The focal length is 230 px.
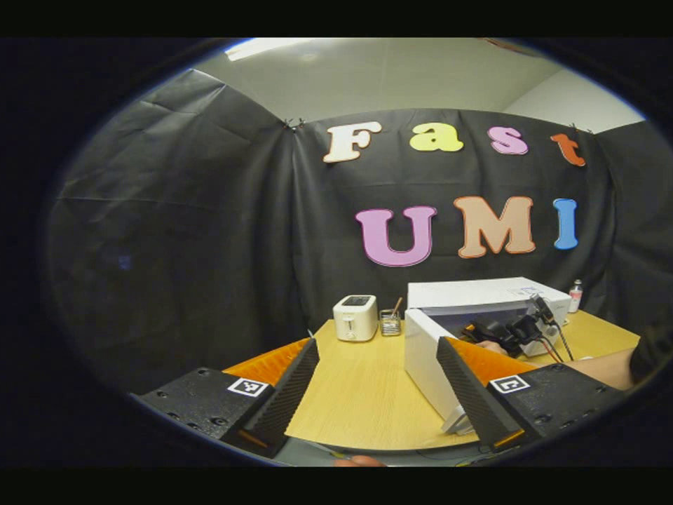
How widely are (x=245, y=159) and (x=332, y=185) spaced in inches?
15.83

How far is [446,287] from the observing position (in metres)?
0.576

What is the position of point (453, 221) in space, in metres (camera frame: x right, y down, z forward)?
(0.442, -0.140, 0.763)

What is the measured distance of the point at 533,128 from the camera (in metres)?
0.570

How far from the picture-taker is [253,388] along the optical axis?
70 mm

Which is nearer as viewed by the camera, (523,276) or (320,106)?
(523,276)

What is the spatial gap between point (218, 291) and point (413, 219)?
0.764 m

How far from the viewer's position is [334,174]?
94.3 centimetres

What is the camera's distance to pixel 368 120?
862mm

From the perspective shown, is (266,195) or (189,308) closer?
(189,308)

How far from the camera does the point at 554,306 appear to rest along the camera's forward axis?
0.313 m

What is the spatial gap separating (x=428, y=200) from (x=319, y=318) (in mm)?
770

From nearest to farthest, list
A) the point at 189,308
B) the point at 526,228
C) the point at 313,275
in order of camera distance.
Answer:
the point at 189,308 → the point at 526,228 → the point at 313,275

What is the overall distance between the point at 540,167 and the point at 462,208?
478 mm

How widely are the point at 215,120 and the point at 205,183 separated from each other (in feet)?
0.939

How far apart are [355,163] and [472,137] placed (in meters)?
0.537

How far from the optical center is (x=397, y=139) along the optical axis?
2.716 ft

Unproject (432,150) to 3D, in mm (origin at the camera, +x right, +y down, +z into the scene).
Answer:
(376, -488, 775)

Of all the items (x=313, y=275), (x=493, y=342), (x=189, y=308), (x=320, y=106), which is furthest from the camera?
(x=320, y=106)

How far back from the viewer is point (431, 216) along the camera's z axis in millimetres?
792

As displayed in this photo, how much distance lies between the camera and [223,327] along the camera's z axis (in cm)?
63.3

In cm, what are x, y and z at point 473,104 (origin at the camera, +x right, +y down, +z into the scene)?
(65.8, -89.9, 75.2)

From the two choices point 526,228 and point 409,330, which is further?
point 526,228
